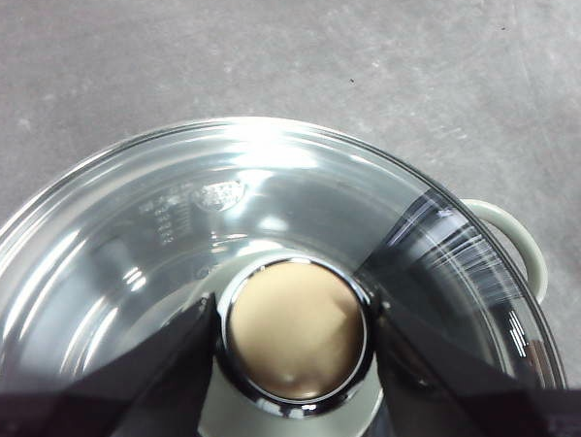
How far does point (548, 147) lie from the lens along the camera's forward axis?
0.441 metres

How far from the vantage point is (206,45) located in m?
0.435

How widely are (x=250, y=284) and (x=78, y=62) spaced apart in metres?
0.367

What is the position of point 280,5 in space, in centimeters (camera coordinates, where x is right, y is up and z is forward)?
(-1.0, 23.1, 48.1)

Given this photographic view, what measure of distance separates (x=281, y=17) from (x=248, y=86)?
4.24 inches

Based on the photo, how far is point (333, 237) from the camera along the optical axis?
0.782 ft

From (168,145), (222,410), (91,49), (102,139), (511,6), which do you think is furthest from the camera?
(511,6)

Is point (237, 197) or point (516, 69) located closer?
point (237, 197)

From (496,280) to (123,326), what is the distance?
185mm

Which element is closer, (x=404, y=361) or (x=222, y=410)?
(x=404, y=361)

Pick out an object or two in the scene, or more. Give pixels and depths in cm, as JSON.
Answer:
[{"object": "knob", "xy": [297, 333], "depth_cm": 11.8}]

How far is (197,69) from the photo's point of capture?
419 mm

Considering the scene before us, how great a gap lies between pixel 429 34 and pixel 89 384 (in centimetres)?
51.4

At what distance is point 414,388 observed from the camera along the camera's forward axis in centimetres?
9.4

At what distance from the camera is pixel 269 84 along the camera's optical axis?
1.390 ft

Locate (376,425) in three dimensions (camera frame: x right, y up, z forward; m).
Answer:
(0.035, -0.084, 0.179)

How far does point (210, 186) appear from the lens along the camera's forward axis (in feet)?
0.719

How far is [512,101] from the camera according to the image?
46.4 cm
